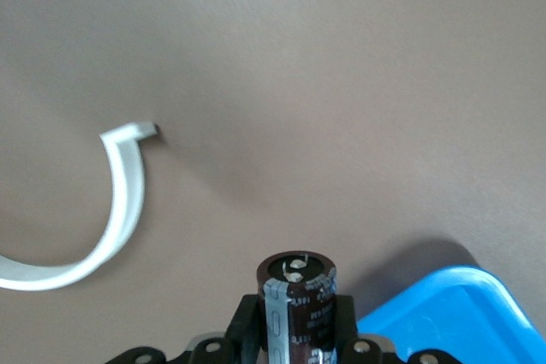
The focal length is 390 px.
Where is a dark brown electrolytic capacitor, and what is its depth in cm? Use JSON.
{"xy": [297, 309], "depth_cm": 13.3}
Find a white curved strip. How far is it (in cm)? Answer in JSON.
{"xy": [118, 212], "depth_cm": 25.8}
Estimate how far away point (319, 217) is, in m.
0.278
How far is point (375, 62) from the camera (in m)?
0.255
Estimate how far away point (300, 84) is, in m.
0.260
